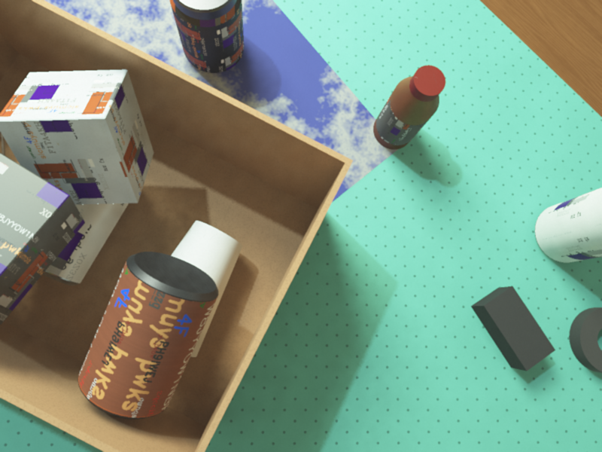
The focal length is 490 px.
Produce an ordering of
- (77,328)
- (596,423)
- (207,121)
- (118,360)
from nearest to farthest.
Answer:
(118,360) < (207,121) < (77,328) < (596,423)

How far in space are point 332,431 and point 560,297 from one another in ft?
0.961

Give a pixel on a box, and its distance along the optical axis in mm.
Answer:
(80,134), 361 mm

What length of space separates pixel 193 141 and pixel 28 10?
186 mm

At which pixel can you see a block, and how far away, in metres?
[512, 328], 0.504 metres

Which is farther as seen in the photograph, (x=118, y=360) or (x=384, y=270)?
(x=384, y=270)

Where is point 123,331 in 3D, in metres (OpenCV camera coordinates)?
(-0.127, 0.076, 0.350)

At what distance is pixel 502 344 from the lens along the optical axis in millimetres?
516

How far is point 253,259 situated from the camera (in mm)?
521

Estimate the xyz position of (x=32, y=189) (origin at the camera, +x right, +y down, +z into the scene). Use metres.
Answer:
(-0.195, -0.026, 0.355)

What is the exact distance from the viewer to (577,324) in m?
0.533

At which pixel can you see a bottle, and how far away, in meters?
[409,108], 0.467 meters

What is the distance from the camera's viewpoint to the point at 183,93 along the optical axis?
40.5 cm

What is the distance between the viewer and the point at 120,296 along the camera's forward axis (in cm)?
35.4

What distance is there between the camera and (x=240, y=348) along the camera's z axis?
504 mm

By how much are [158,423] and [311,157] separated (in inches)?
10.30

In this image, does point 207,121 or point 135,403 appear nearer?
point 135,403

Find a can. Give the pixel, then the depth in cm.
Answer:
(147, 335), 34.8 cm

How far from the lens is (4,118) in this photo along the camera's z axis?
1.159 feet

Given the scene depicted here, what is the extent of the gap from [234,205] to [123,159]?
0.164m

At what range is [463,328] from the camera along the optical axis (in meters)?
0.531
